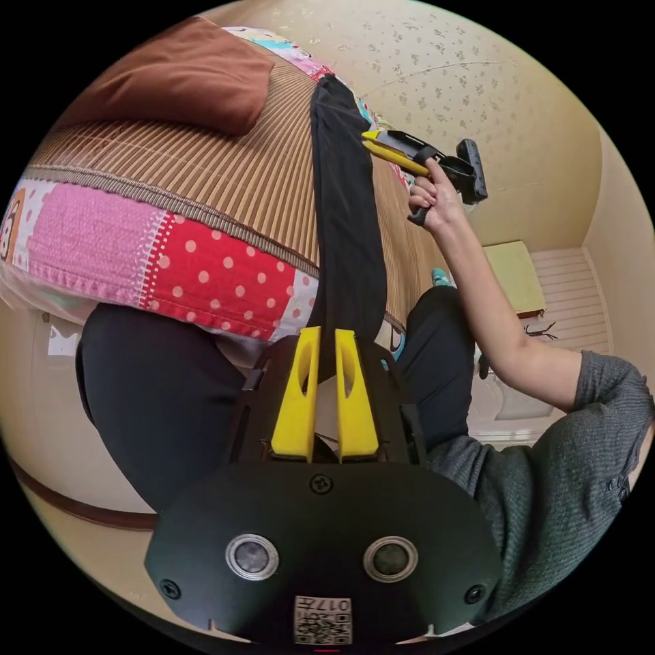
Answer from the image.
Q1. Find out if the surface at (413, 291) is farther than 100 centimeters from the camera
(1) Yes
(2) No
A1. (2)

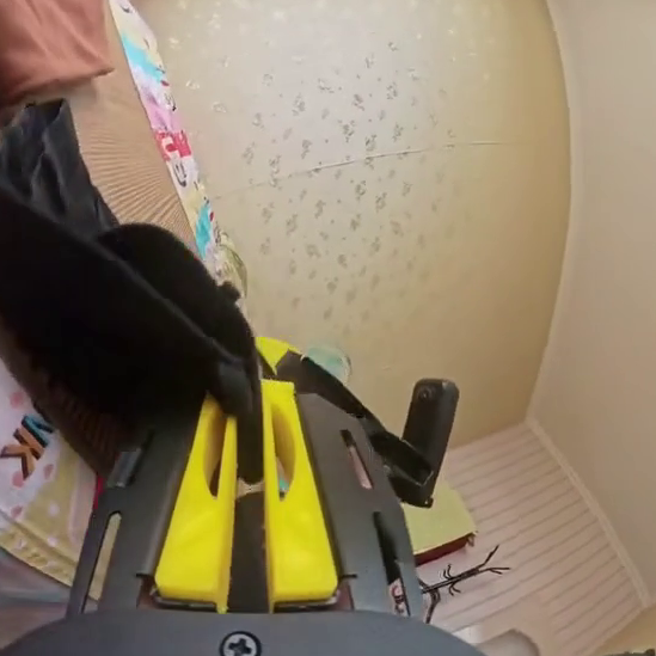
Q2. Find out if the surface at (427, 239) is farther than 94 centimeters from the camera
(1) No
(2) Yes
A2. (2)

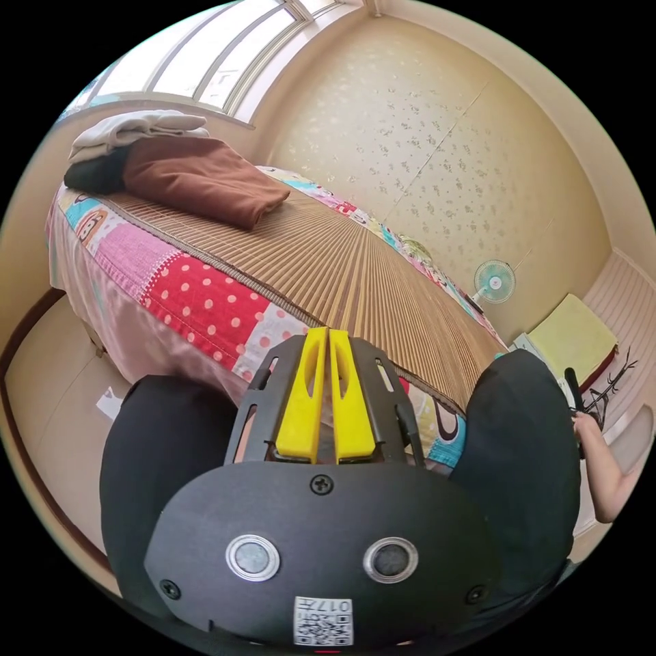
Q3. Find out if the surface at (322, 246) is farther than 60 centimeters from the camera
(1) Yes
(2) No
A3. (2)

